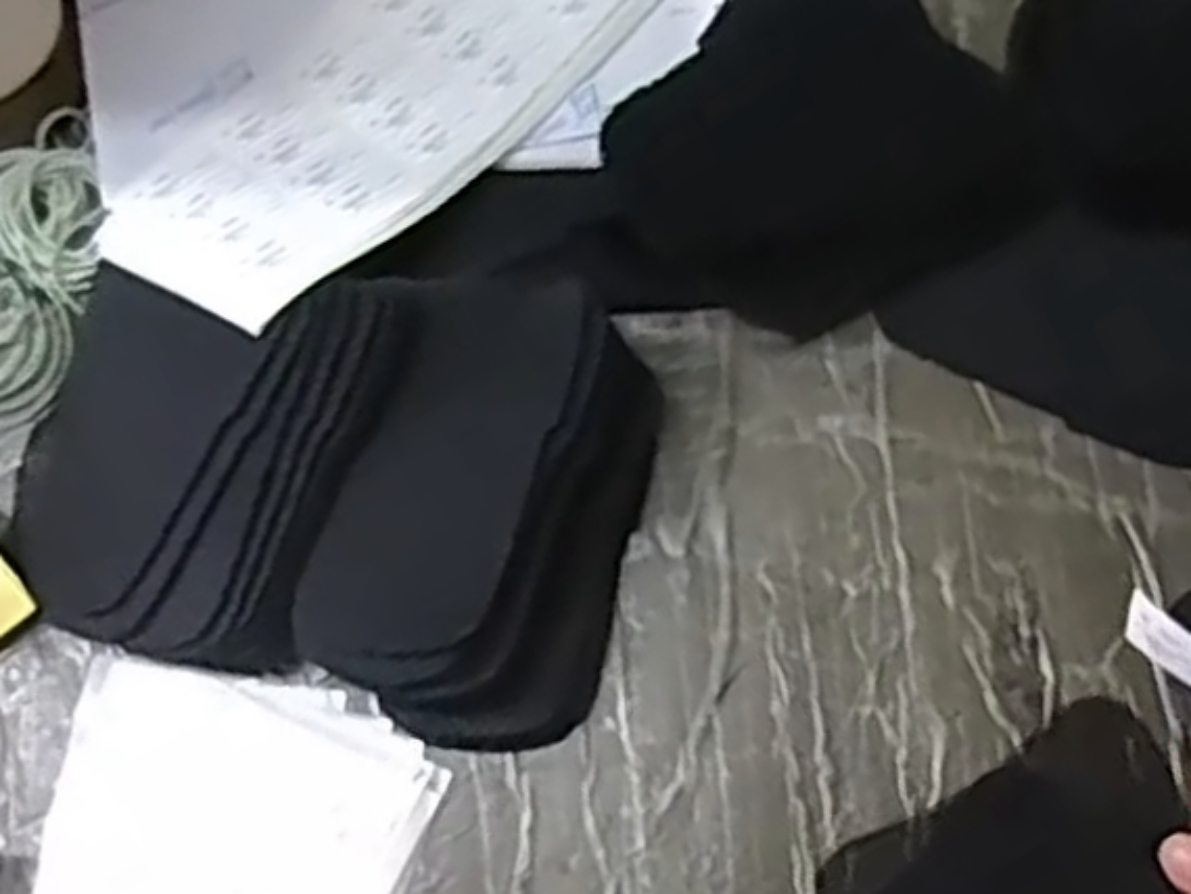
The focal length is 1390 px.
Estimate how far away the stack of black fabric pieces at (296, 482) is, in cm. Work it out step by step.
Endpoints: (13, 510), (645, 510)
Real size: about 22.6 cm
Size in the image = 645 - 13 = 632 px
Distance from the camera = focal length * real size / size in the image = 1390 * 22.6 / 632 = 49.7 cm
